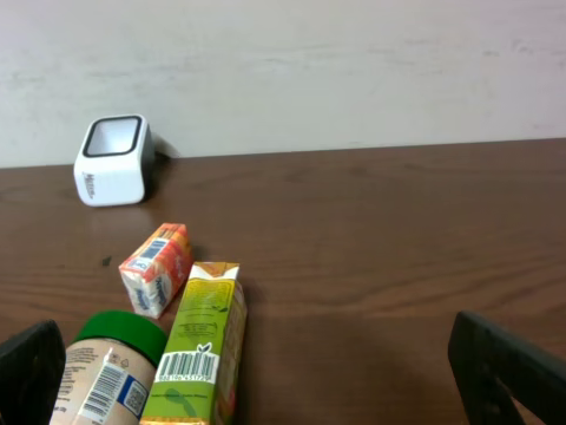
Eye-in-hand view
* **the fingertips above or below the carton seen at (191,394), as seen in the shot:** above
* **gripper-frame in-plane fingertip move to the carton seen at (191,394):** 3.1 cm to the left and 10.2 cm down
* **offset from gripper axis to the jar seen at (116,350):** 7.9 cm to the left and 9.6 cm down
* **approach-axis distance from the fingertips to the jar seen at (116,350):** 9.7 cm
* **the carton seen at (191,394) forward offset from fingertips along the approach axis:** 7.2 cm
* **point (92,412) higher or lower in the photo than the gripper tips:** lower
